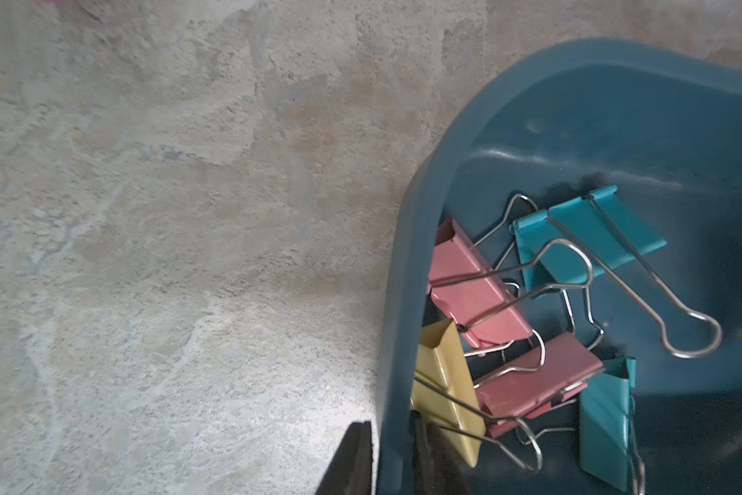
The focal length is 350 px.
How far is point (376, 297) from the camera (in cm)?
13.9
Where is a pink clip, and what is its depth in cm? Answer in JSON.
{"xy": [466, 300], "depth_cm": 13.5}
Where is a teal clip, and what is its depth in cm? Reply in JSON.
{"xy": [608, 445], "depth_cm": 15.5}
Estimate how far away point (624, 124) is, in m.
0.12
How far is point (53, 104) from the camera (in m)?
0.11
